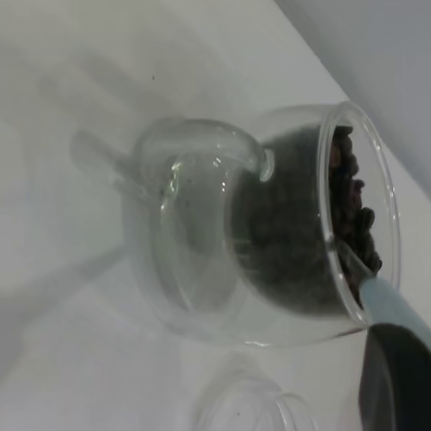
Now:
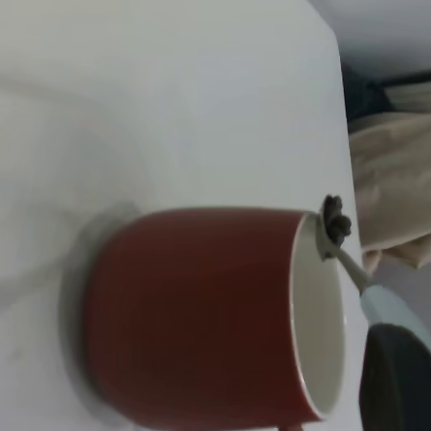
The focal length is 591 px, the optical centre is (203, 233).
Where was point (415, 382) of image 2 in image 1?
on the gripper
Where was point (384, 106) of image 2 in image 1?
out of view
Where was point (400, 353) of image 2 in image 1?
on the gripper
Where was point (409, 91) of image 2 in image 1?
out of view
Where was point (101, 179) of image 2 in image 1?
hidden
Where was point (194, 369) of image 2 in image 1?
out of view
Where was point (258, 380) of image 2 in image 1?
out of view
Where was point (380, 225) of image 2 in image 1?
out of view
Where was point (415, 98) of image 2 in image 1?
out of view
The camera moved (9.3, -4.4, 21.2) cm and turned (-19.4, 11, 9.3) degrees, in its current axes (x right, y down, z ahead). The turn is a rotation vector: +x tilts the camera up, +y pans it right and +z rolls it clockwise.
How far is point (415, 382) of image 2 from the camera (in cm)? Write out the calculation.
Match in image 1: it moves with the camera, so can't triangulate
Depth by eye: about 9.9 cm
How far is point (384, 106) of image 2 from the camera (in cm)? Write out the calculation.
Match in image 1: out of view, so can't triangulate
Depth by eye: about 105.6 cm
